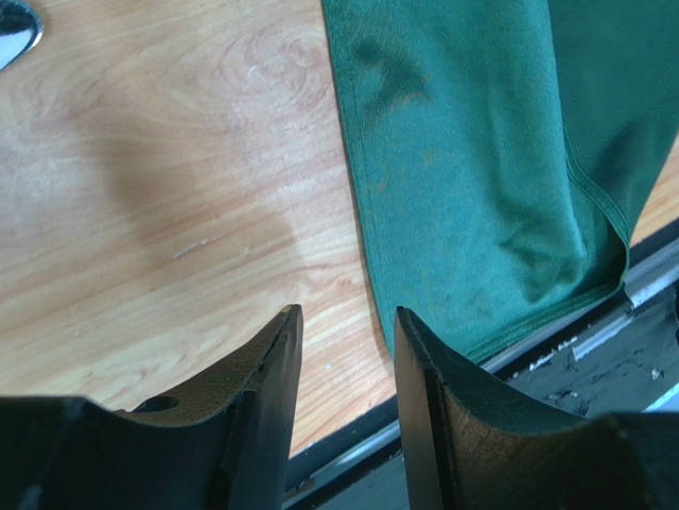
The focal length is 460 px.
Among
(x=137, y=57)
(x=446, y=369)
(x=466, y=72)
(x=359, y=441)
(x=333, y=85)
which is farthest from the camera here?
(x=359, y=441)

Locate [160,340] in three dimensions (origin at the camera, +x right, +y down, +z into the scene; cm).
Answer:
(-6.7, 3.2, 17.4)

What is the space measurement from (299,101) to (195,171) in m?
0.044

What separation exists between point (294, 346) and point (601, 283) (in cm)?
22.2

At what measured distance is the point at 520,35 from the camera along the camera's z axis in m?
0.188

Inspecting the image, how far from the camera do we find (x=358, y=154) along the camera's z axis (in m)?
0.182

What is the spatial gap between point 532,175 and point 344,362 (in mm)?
126

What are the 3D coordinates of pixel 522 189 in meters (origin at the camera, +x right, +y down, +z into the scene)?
(0.088, -0.031, 0.219)

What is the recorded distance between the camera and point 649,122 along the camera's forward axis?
24.3 centimetres

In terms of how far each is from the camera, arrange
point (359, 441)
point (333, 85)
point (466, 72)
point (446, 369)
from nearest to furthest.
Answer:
point (446, 369)
point (333, 85)
point (466, 72)
point (359, 441)

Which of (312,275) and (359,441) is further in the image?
(359,441)

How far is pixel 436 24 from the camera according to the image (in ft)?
0.580

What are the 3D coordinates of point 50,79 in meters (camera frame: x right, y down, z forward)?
(-0.083, -0.051, 0.134)

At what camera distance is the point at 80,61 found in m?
0.135

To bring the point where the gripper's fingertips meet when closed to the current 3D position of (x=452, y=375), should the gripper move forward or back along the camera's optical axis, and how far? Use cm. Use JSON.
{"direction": "back", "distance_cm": 6.0}

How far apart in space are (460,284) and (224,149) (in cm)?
13.2

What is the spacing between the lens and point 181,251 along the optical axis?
0.166 meters

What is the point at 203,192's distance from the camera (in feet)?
0.532

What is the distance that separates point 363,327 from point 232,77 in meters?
0.120

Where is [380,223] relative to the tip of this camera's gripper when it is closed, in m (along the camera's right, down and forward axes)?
(0.015, -0.033, 0.047)

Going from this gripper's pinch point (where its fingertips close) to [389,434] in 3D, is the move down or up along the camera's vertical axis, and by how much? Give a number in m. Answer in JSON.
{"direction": "down", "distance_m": 0.078}

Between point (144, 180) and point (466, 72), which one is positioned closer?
point (144, 180)

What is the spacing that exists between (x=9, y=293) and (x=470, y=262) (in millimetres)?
188

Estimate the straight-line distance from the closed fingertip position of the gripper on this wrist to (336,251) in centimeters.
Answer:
4.9

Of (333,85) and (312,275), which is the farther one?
(312,275)

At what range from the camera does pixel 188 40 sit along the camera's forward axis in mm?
145

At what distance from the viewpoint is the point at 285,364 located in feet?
0.349
